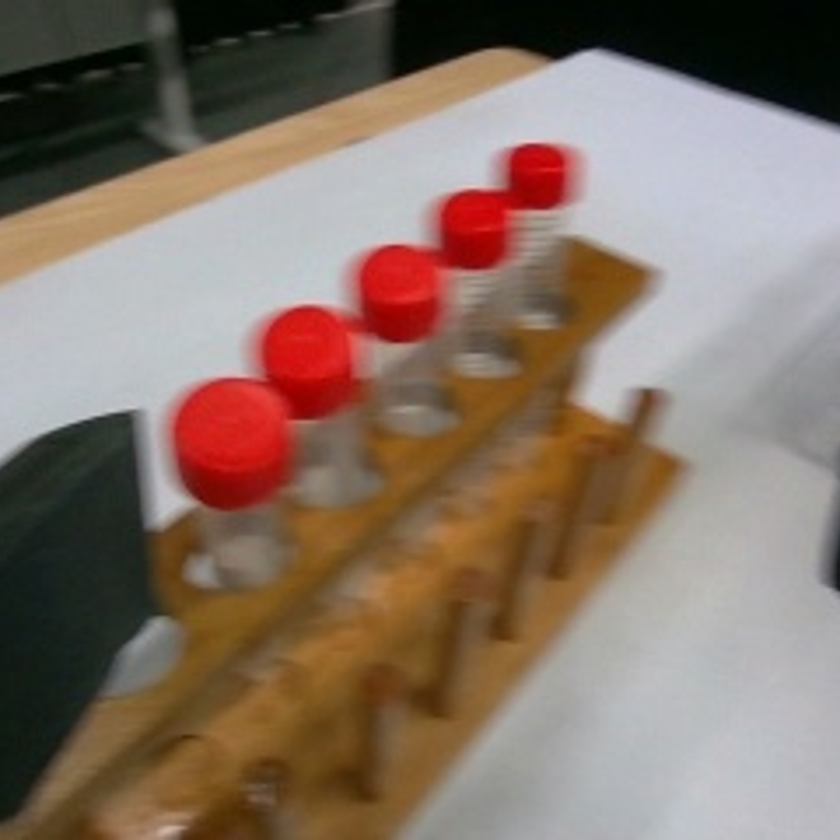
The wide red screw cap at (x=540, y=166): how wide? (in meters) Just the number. 0.016
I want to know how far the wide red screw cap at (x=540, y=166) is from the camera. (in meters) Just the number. 0.198
